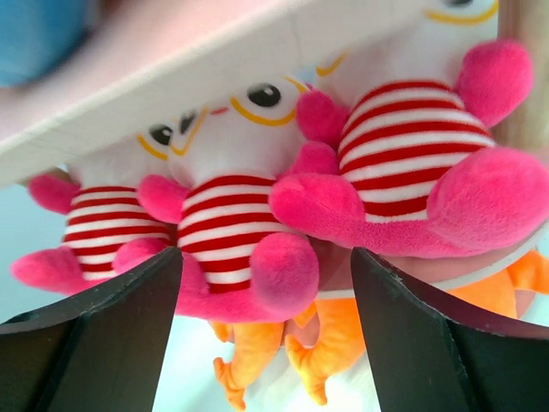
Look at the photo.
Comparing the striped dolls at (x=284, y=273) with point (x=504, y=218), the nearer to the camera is point (x=504, y=218).
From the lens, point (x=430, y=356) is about 7.7 centimetres away.
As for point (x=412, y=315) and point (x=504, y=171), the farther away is point (x=504, y=171).
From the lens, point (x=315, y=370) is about 30.6 centimetres away.
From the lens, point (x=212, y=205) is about 20.2 centimetres away.
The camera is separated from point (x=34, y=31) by 10.7 centimetres.
